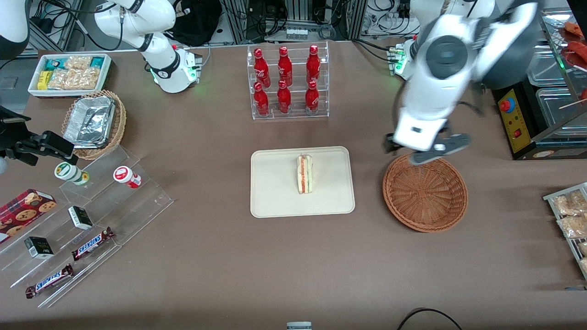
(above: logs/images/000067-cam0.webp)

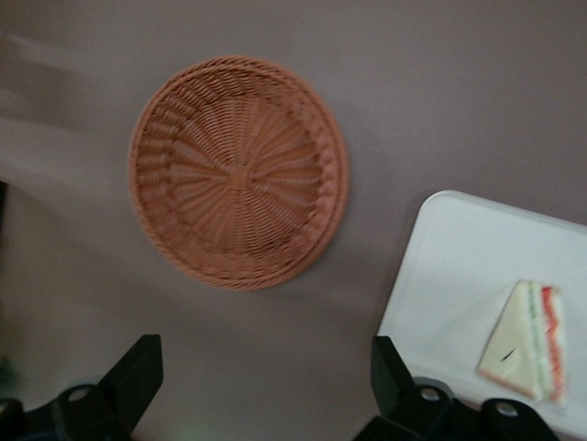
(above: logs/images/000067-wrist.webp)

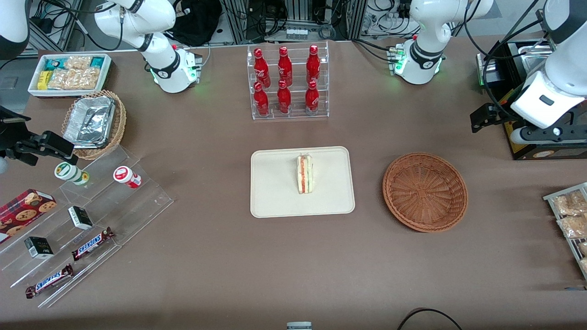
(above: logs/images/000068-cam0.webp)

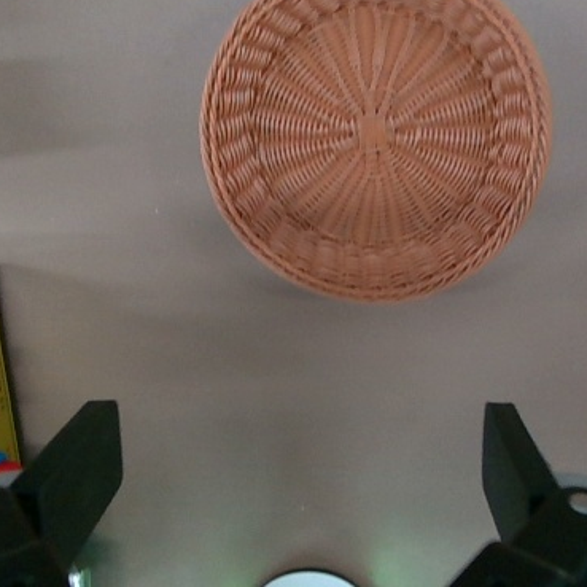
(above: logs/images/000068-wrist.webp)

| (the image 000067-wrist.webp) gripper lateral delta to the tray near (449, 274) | right by 9 inches |
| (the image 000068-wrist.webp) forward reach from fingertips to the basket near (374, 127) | 16 inches |
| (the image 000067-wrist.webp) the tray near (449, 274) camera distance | 19 inches |
